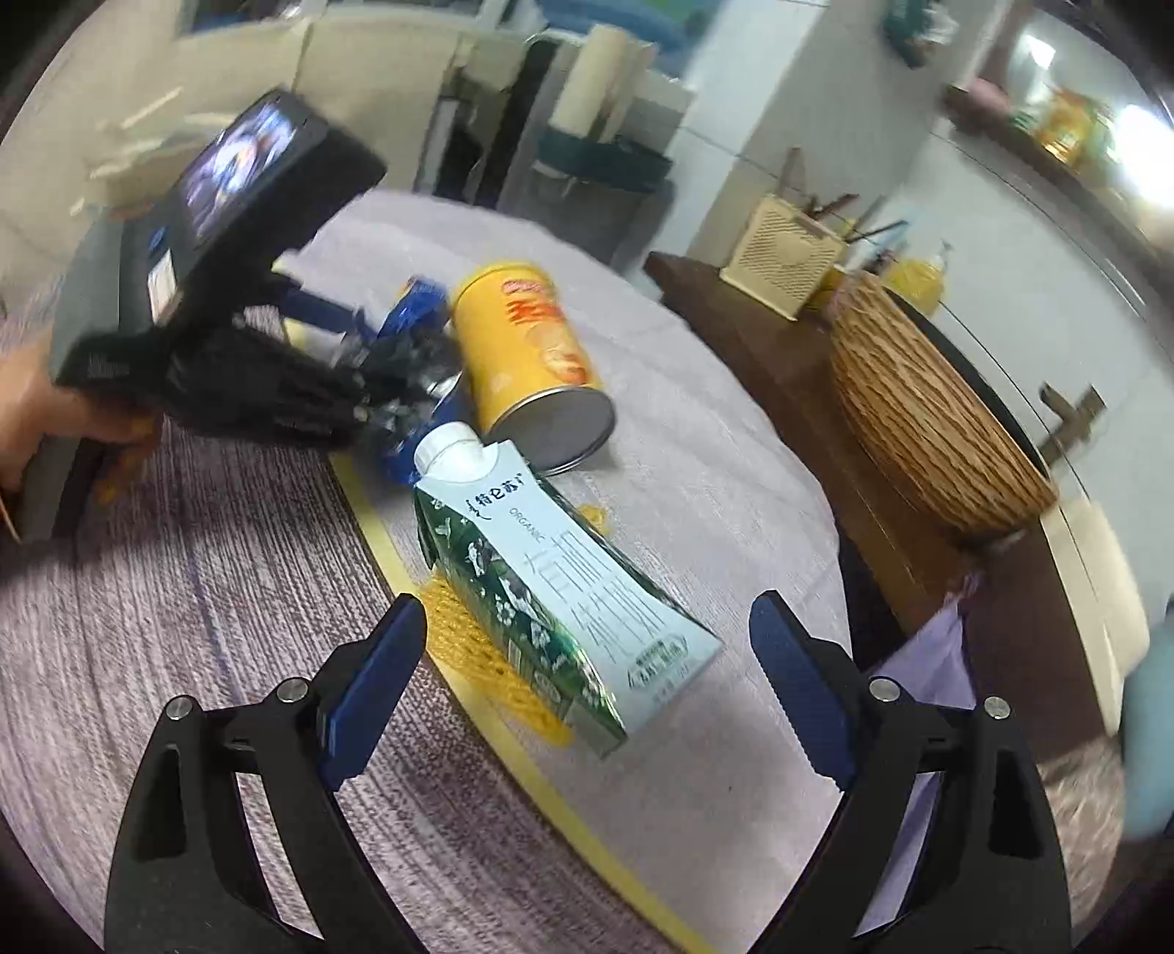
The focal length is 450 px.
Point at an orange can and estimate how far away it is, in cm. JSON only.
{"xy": [540, 395], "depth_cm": 19.1}
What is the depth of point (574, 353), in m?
0.21
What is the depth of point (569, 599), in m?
0.13
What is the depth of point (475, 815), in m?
0.13
